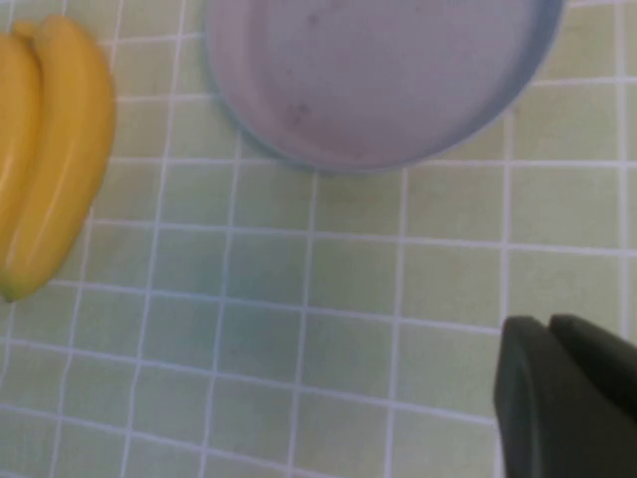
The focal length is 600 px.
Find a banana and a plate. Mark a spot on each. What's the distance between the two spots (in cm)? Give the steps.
Banana: pixel (78, 102), depth ≈ 35.4 cm
Plate: pixel (345, 85), depth ≈ 33.1 cm
Gap in the image plane ≈ 15.5 cm
Depth gap = 35.4 - 33.1 = 2.3 cm
Total distance = √(gap in the image plane² + depth gap²) = √(15.5² + 2.3²) = 15.7 cm
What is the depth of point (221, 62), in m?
0.353
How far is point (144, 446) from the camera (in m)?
0.340
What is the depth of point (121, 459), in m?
0.345
